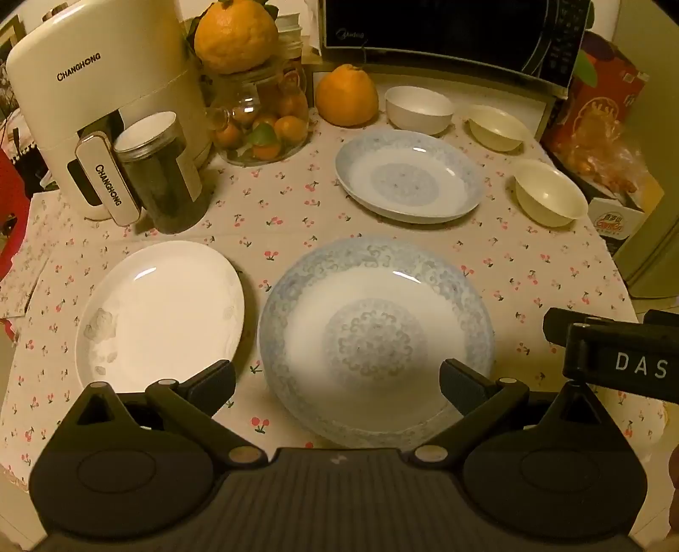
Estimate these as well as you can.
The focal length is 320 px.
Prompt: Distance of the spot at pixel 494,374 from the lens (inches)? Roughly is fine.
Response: 9in

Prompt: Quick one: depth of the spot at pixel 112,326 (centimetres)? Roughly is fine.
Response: 23cm

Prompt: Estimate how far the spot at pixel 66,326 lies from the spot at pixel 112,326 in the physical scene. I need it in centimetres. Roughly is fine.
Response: 8cm

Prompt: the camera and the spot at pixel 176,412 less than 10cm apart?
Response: yep

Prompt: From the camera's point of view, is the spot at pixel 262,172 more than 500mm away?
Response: nope

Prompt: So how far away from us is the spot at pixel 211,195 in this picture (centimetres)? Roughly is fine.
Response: 33cm

